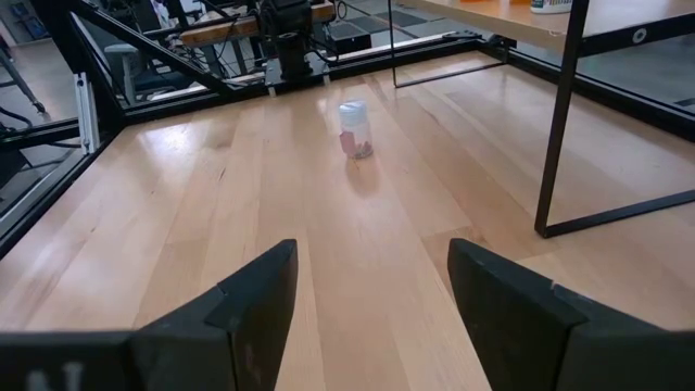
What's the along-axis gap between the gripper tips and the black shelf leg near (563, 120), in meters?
about 0.123 m
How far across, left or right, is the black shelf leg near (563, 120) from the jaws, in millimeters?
right by 124 mm
